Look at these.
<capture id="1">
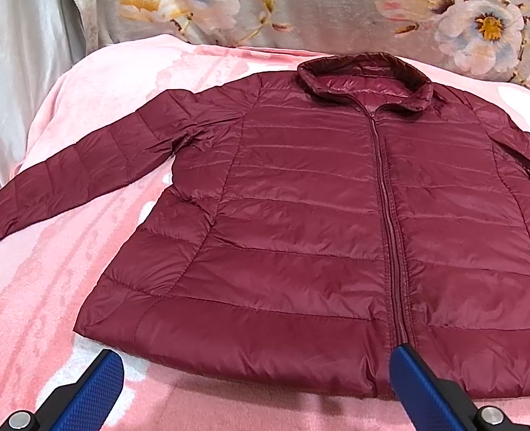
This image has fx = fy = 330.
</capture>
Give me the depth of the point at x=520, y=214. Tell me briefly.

Somewhere near 11.7 in.

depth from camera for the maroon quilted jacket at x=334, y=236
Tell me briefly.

Depth: 11.9 in.

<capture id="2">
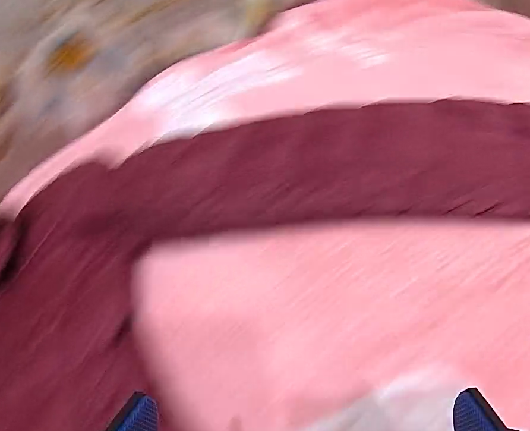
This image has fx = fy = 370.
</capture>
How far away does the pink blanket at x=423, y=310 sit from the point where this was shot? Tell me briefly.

Roughly 6.3 in from the viewpoint.

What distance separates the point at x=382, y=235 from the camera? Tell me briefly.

8.0 in, roughly.

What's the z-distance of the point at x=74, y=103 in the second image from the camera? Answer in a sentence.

Its depth is about 22.6 in.

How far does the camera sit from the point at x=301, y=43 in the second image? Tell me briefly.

Around 18.7 in.

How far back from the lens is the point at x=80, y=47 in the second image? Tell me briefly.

20.2 in or so.

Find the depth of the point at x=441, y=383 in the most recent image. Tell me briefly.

5.3 in or so.

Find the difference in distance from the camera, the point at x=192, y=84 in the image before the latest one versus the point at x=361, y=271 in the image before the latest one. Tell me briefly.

Approximately 11.6 in.

